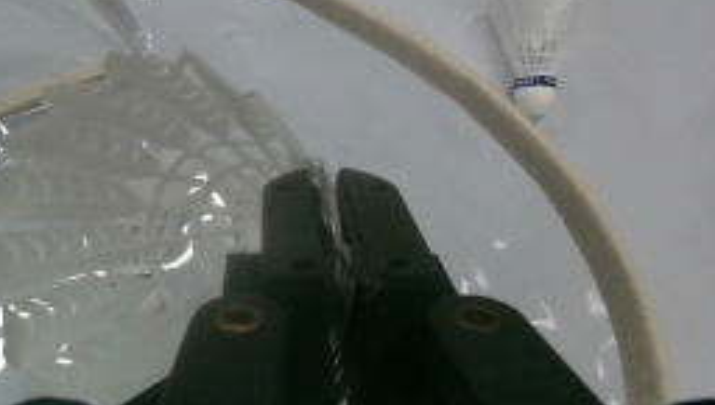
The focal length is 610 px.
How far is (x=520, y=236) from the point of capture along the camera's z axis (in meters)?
0.392

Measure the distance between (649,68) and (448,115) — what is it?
0.185 m

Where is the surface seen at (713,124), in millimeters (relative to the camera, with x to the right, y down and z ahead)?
(260, -59, 490)

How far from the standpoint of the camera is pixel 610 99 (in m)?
0.457

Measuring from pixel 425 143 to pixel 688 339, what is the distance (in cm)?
21.0

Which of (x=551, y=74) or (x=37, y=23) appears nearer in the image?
(x=37, y=23)

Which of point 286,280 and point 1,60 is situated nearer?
point 286,280

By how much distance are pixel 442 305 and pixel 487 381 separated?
0.047 ft

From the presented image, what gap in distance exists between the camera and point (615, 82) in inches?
18.27

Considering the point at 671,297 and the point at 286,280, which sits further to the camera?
the point at 671,297

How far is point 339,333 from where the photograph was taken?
86mm

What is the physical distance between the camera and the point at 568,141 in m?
0.430

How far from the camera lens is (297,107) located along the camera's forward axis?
13.92 inches

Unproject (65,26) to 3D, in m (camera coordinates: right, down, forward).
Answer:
(-0.160, -0.097, 0.309)

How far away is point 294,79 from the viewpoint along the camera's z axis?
35.8 centimetres

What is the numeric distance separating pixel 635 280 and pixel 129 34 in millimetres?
289

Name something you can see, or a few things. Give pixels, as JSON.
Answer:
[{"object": "held shuttlecock", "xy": [124, 196]}]

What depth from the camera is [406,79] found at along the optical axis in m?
0.391
